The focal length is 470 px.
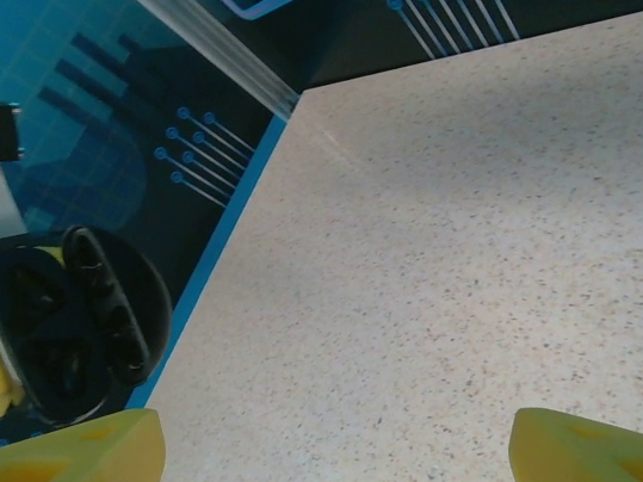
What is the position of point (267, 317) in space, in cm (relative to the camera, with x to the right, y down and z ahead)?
(-6.4, 9.3, 56.0)

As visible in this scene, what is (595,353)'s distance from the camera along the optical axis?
11.80 inches

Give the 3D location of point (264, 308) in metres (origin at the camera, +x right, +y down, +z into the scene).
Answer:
(-0.070, 0.083, 0.575)

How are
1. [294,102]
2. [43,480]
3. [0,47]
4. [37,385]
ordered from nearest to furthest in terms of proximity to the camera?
1. [43,480]
2. [37,385]
3. [0,47]
4. [294,102]

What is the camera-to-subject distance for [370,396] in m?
0.41

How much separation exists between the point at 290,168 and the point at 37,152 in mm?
338

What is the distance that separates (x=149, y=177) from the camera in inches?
28.24

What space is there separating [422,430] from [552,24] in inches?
15.73

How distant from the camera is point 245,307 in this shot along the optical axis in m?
0.60

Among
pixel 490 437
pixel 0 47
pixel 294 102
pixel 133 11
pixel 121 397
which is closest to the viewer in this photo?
pixel 490 437

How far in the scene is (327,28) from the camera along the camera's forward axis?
0.62 meters

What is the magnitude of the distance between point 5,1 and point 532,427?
741 millimetres

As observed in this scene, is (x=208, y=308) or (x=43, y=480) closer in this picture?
(x=43, y=480)

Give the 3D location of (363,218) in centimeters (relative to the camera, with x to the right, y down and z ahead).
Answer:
(4.7, -2.4, 52.5)

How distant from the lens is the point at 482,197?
424 millimetres

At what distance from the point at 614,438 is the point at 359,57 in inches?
24.94

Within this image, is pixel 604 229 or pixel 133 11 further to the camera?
pixel 133 11

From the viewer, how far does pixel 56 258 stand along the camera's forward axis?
12.9 cm

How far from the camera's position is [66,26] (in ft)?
2.07

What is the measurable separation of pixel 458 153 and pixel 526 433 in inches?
16.40

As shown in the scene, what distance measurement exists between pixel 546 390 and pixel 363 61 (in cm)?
49.1

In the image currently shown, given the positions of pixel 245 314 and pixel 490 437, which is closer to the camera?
pixel 490 437

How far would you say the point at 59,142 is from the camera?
63.9 cm
